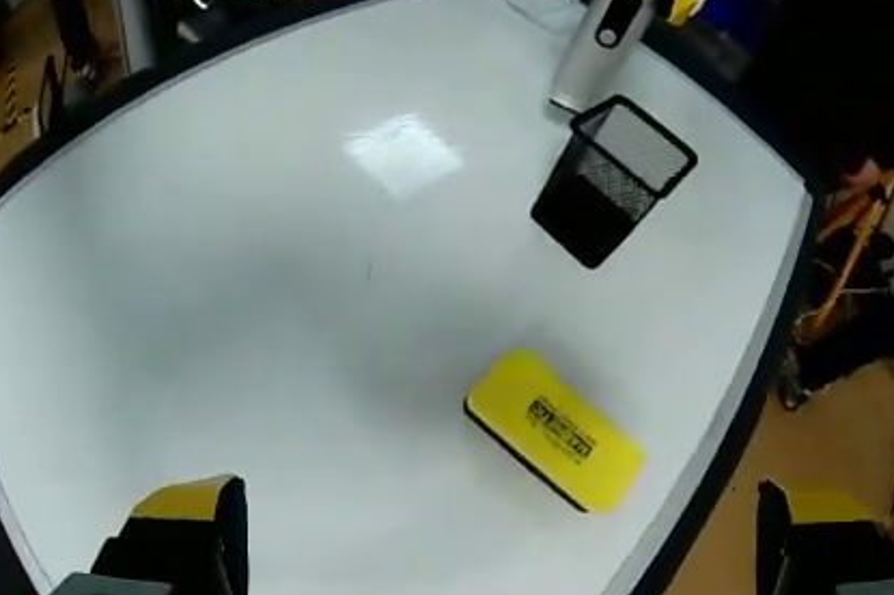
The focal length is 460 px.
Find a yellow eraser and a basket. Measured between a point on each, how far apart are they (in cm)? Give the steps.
Yellow eraser: pixel (550, 430), depth ≈ 25.1 cm
Basket: pixel (608, 195), depth ≈ 29.4 cm
Gap across the image ≈ 15.0 cm
Depth gap = 29.4 - 25.1 = 4.3 cm
Total distance = sqrt(gap across the image^2 + depth gap^2) = sqrt(15.0^2 + 4.3^2) = 15.6 cm
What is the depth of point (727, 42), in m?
1.460
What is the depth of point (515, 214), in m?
0.356
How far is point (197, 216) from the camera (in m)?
0.279
